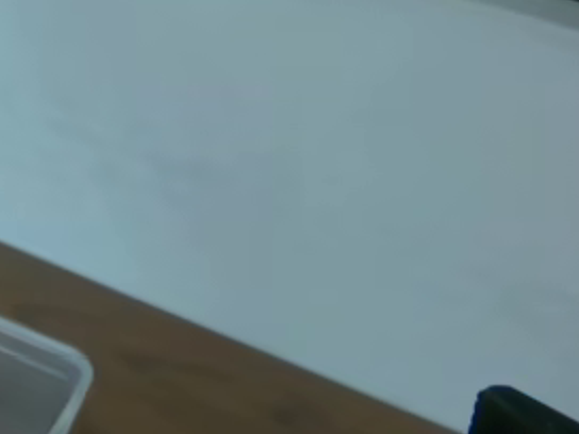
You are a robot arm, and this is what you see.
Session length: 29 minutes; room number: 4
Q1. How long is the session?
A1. The session is 29 minutes long.

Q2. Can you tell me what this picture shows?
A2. It is a blurry, tilted view of a large pale area beside a brown wooden-looking surface, with the corner of a plastic container at the lower left and a dark shape at the lower right.

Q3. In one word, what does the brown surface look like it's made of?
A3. Wood

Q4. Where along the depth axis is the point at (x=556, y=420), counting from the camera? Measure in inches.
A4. 3.5

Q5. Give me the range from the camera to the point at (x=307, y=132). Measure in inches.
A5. 24.2

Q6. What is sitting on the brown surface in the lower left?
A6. A plastic container

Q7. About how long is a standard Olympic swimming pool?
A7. An Olympic swimming pool is 50 metres long.

